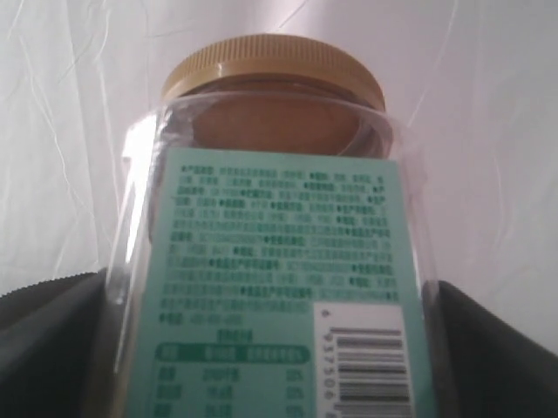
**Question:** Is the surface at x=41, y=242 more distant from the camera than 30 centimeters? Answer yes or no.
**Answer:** Yes

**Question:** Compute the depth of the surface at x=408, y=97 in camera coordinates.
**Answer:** About 42.5 centimeters

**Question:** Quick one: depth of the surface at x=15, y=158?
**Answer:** About 63.0 centimeters

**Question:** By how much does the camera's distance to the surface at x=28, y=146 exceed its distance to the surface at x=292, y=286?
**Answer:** About 54.7 centimeters

